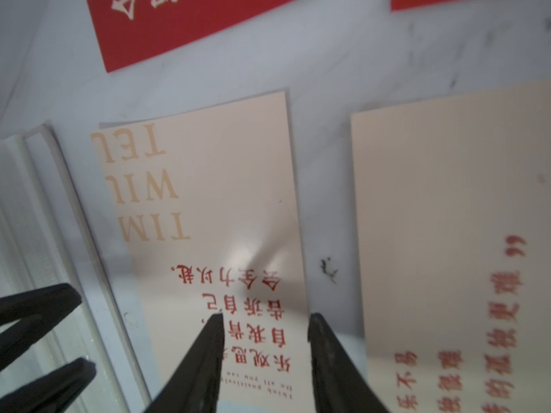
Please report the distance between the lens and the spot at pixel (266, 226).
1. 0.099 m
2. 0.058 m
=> 1.
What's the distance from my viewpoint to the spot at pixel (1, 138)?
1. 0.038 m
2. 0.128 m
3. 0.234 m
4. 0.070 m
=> 2.
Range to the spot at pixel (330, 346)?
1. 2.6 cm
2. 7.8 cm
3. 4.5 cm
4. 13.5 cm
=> 2.
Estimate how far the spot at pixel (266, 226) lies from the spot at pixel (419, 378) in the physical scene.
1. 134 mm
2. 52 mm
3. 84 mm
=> 3.
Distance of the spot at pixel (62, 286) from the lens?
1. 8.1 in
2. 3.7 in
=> 2.
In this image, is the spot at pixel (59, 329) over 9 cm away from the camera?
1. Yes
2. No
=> 1.
